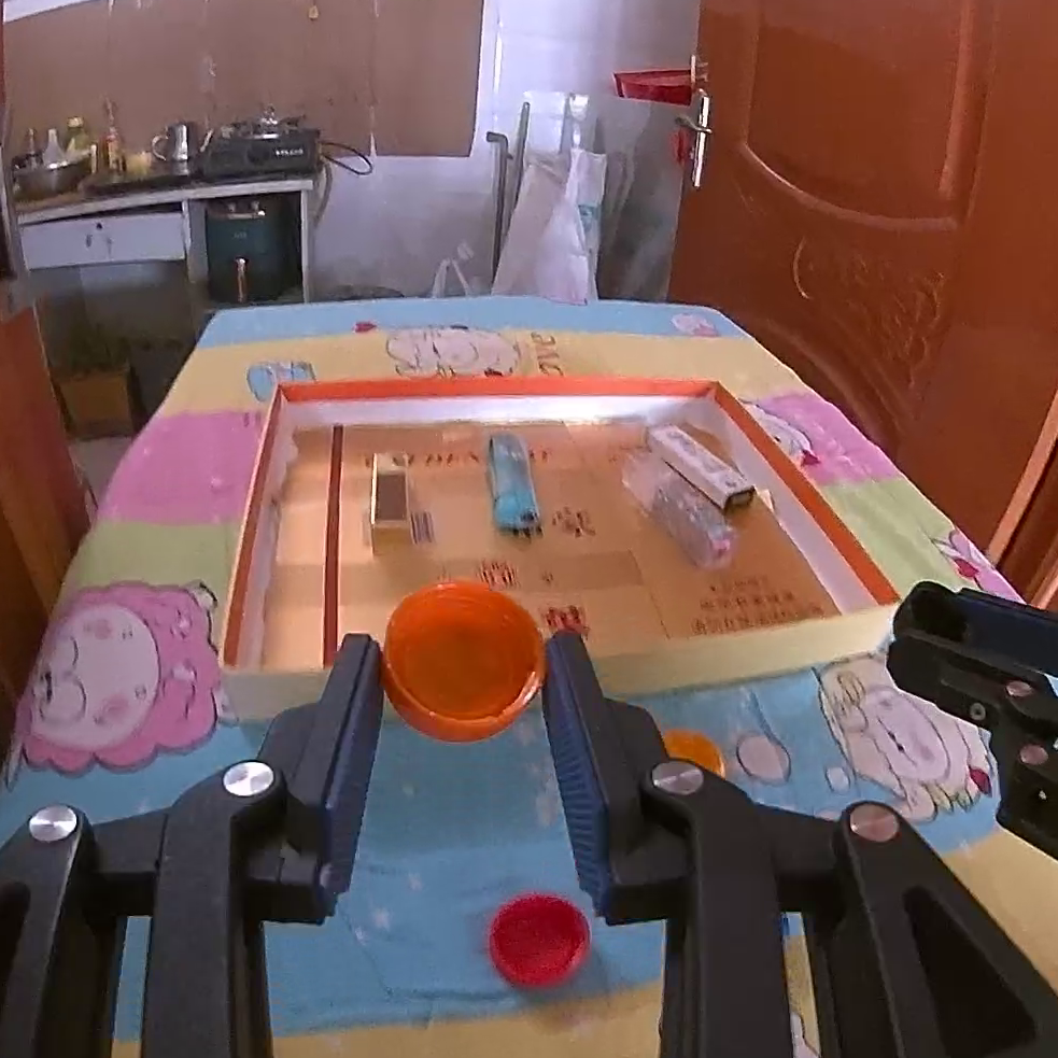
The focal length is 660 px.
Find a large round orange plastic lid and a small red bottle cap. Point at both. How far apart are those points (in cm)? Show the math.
Large round orange plastic lid: at (464, 659), depth ~ 12.0 cm
Small red bottle cap: at (539, 939), depth ~ 16.6 cm
Gap in the image plane ~ 10.9 cm
Depth gap = 16.6 - 12.0 = 4.6 cm
Distance = sqrt(gap in the image plane**2 + depth gap**2) = sqrt(10.9**2 + 4.6**2) = 11.8 cm
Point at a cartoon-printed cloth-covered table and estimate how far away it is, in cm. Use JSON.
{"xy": [128, 484], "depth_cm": 35.3}
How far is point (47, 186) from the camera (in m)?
1.462
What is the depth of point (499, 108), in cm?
196.5
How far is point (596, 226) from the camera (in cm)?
160.0
